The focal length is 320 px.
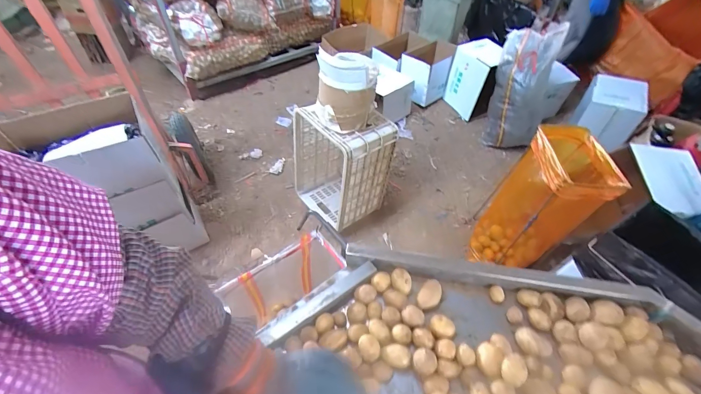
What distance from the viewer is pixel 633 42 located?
1.882 meters

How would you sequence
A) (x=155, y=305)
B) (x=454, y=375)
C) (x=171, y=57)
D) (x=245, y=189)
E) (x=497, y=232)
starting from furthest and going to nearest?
(x=171, y=57), (x=245, y=189), (x=497, y=232), (x=454, y=375), (x=155, y=305)

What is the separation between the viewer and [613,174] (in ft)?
3.378

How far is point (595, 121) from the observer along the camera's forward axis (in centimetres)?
176.7

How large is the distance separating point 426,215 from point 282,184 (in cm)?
77.1

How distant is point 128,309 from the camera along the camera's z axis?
1.068 feet

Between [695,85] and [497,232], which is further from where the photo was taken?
[695,85]

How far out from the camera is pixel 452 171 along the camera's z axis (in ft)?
5.954

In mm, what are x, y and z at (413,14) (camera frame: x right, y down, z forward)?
(485, -1418, 2454)

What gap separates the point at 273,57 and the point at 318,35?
0.424m

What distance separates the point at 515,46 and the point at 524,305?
1619mm

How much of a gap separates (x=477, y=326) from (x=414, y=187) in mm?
1182

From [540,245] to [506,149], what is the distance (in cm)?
76.0

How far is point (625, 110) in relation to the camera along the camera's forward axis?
1683 mm

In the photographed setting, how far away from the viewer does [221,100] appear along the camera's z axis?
1.979 meters

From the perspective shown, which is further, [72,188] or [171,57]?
[171,57]

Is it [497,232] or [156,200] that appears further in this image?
[497,232]

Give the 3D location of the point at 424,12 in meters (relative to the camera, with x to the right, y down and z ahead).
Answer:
(0.524, -1.312, 2.246)

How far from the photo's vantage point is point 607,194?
967 mm

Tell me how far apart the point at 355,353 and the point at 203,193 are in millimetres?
1334

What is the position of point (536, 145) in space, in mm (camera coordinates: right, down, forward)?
(649, -179, 1106)

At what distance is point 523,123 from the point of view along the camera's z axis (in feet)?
6.083

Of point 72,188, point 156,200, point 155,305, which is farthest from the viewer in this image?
point 156,200
